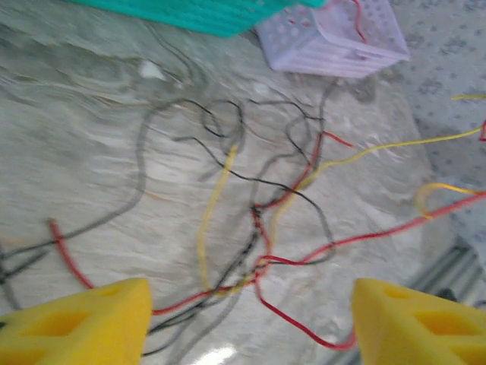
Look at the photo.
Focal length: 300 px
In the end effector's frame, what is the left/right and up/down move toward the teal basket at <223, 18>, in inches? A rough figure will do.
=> 1 in to the left, 4 in up
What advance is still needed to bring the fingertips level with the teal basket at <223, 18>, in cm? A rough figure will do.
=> 25 cm
